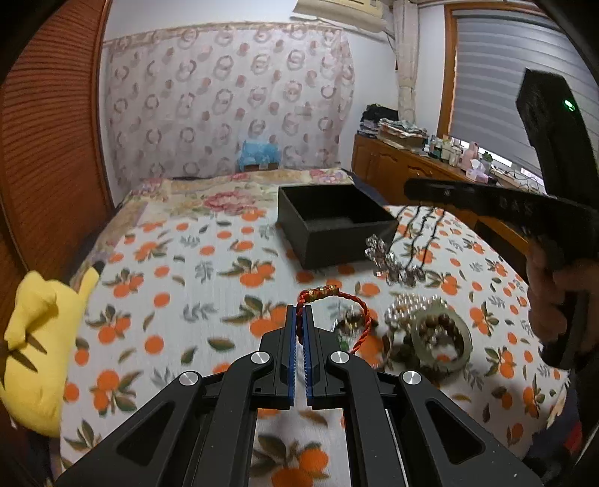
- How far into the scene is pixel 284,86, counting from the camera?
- Maybe 1.65 meters.
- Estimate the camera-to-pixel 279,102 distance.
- The depth is 1.74 meters.
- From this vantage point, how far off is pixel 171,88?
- 1.33 meters.
